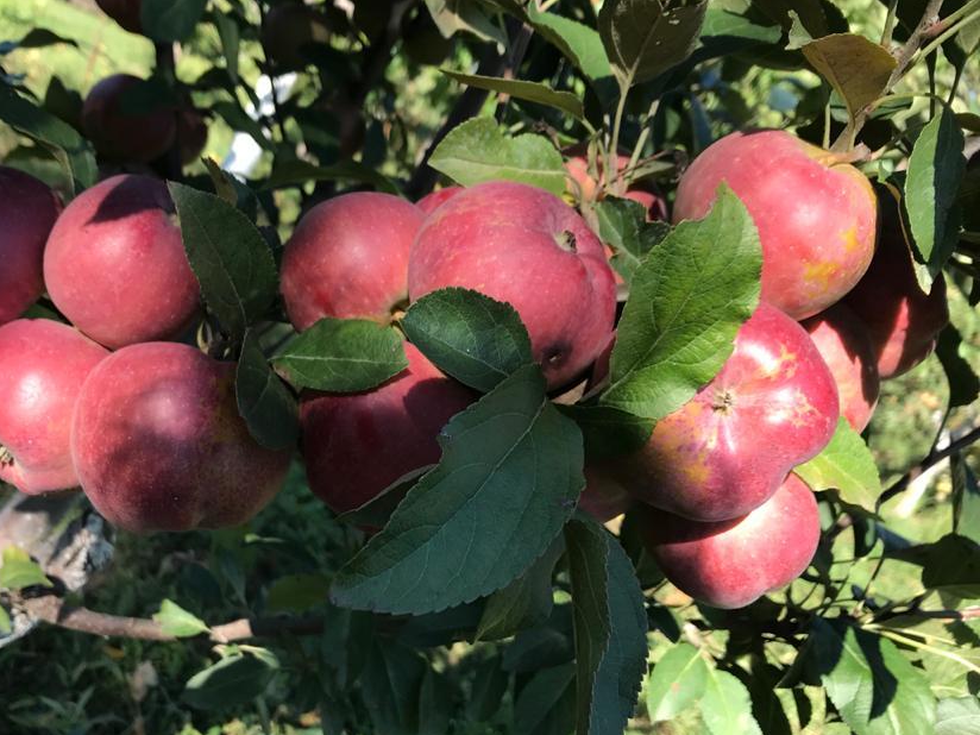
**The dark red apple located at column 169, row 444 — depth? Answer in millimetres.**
492 millimetres

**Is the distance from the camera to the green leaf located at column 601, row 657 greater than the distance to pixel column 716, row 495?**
Nope

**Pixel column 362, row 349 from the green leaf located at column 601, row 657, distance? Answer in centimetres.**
13.4 centimetres

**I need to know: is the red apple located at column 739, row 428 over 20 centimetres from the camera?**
Yep

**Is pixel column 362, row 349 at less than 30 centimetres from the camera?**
Nope

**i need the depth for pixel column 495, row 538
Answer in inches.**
16.3 inches

